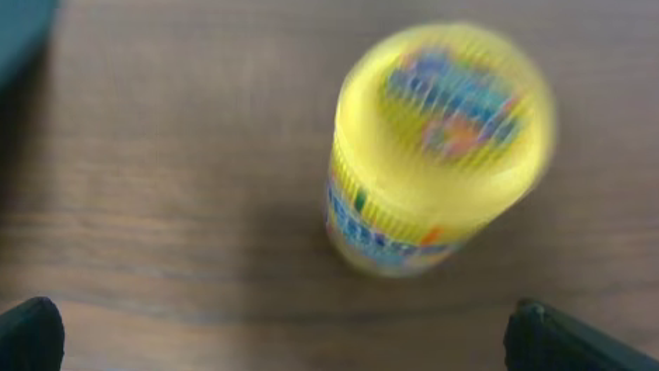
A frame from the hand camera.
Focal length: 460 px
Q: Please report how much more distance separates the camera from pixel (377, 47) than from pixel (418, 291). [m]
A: Approximately 0.05m
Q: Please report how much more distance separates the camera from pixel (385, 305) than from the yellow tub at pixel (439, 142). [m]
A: Approximately 0.08m
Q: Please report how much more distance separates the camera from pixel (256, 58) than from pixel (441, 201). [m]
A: Approximately 0.12m
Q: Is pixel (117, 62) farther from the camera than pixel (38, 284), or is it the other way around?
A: Pixel (117, 62)
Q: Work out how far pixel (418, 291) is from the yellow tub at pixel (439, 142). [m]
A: Approximately 0.10m
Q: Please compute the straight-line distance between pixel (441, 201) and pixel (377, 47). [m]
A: Approximately 0.15m
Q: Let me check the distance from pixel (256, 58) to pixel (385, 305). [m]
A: Approximately 0.14m
